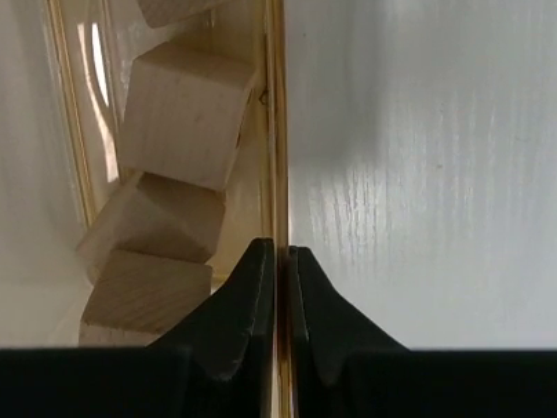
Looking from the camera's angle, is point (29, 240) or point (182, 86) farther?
point (29, 240)

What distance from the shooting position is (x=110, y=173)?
0.179 m

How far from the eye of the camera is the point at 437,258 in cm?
18.8

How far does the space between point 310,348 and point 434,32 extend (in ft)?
0.366

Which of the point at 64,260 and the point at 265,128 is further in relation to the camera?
the point at 64,260

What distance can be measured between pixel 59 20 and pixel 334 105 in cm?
8.6

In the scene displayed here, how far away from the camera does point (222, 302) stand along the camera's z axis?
0.101m

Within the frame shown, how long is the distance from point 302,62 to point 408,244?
0.236 feet

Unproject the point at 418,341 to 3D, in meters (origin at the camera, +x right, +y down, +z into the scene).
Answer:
(0.052, 0.049, 0.204)

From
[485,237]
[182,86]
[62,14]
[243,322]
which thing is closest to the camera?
[243,322]

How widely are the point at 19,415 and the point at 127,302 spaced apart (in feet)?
0.359

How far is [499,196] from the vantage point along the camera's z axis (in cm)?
17.6

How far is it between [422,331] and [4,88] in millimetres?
165

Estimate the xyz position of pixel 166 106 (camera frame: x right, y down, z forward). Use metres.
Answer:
(-0.028, -0.025, 0.134)

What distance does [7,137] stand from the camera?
0.176m

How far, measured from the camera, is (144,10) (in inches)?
4.86

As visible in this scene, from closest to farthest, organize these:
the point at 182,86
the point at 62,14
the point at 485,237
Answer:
the point at 182,86, the point at 62,14, the point at 485,237

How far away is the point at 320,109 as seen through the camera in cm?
16.7

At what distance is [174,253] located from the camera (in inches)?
5.80

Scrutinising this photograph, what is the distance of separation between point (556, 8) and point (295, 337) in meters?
0.126

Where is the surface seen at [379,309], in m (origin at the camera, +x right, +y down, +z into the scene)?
(0.037, 0.036, 0.198)

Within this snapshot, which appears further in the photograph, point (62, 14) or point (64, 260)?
point (64, 260)

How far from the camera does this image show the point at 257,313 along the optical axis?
0.313 feet
